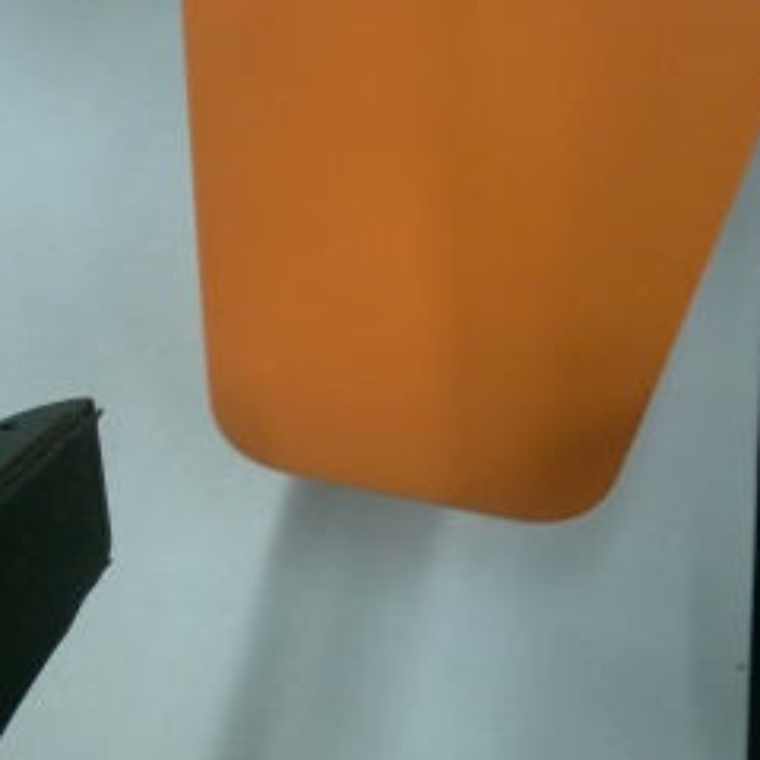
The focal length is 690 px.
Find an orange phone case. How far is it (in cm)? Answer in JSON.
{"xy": [470, 159], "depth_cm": 8.8}
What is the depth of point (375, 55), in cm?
8.3
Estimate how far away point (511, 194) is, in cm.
9.0
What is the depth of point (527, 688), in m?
0.151
